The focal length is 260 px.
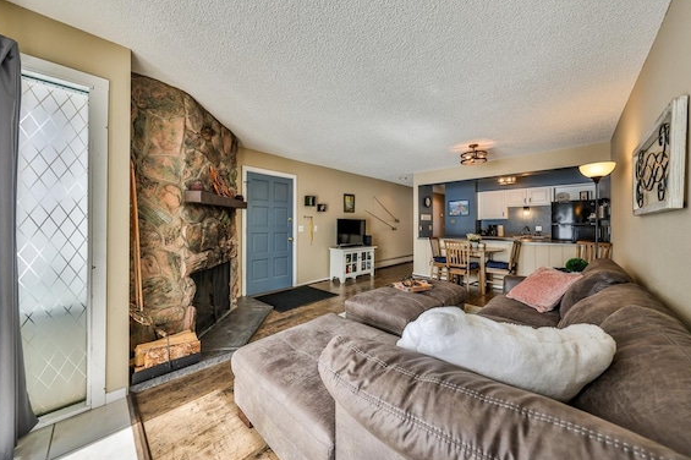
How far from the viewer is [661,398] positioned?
2.09 ft

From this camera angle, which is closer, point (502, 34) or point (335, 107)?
point (502, 34)

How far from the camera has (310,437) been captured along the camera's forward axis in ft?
3.35

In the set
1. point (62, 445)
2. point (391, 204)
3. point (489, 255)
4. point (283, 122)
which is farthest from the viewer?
point (391, 204)

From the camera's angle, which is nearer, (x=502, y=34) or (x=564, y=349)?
(x=564, y=349)

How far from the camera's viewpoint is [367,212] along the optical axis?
6268 mm

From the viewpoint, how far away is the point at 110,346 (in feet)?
5.55

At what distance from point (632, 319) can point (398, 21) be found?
177 centimetres

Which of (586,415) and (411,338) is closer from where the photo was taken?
(586,415)

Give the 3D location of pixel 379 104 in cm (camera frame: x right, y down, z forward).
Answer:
(32, -121, 252)

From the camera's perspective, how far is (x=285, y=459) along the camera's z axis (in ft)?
3.90

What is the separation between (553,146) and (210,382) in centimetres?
495

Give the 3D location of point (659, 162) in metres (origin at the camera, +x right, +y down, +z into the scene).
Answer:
(1.67, -0.37, 1.47)

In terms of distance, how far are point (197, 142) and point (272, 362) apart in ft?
7.25

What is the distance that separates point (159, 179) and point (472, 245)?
4277mm

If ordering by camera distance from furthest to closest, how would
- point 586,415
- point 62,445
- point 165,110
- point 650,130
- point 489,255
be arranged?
1. point 489,255
2. point 165,110
3. point 650,130
4. point 62,445
5. point 586,415

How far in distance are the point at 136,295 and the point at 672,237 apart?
3.38m

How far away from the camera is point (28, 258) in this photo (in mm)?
1466

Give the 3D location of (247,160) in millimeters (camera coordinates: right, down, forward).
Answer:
(-1528, -1080, 3999)

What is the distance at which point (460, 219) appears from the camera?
19.8 feet

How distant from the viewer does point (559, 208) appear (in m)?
4.97

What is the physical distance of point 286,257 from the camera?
4633mm

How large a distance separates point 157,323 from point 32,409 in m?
0.79
